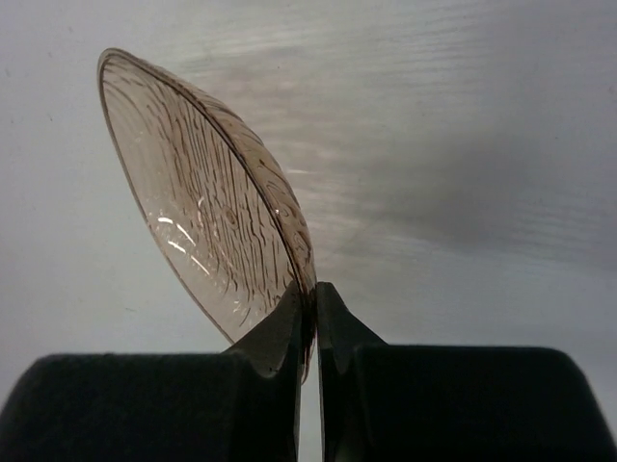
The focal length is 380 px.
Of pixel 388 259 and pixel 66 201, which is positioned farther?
pixel 66 201

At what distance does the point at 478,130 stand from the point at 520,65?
0.025 metres

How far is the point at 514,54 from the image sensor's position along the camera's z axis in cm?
13.0

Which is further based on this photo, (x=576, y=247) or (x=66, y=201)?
(x=66, y=201)

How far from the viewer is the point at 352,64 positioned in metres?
0.153

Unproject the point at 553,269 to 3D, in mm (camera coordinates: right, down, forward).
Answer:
(98, 14, 153)

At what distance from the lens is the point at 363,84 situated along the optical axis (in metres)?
0.155

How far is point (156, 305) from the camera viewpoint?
0.276 m

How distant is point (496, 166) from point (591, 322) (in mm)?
77

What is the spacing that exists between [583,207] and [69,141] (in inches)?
11.20

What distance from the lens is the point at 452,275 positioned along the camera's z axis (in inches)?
6.77

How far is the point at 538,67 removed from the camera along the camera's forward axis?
0.424 feet

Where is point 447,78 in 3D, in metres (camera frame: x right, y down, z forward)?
(0.051, -0.058, 0.142)

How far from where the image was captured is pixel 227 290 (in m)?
0.181

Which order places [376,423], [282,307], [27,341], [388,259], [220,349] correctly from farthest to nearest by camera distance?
[27,341] → [220,349] → [388,259] → [282,307] → [376,423]

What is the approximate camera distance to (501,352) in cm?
3.4

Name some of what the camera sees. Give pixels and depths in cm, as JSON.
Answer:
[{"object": "pink plate", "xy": [213, 192], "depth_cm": 16.2}]

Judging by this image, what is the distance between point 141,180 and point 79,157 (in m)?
0.098
